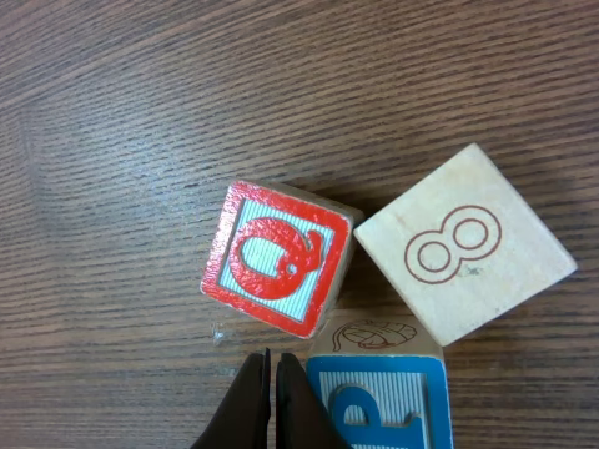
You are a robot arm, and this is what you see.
What depth would a depth sensor at the camera report for the point at <489, 291>?
(A) 80 millimetres (B) 39 millimetres
A
What's the depth to the point at <258, 146>?
(A) 61 millimetres (B) 30 millimetres (C) 122 millimetres
C
How do the point at <298, 157> and the point at <325, 313> compare, which is closer to the camera?
(A) the point at <325, 313> (B) the point at <298, 157>
A
